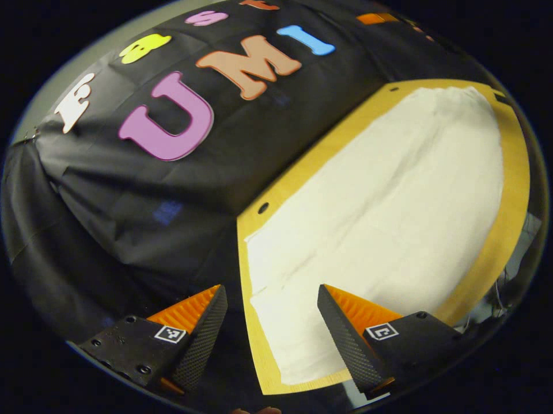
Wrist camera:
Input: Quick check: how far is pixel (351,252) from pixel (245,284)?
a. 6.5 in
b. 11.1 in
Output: b.
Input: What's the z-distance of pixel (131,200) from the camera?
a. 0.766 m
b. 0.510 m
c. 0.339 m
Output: b.
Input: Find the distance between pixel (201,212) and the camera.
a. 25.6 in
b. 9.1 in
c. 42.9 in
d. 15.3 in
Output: a.
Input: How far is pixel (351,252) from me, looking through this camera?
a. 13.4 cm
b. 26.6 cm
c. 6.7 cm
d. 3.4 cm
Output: b.
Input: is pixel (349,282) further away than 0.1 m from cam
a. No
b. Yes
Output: b.
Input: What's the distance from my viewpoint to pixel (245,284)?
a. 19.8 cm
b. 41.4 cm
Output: b.
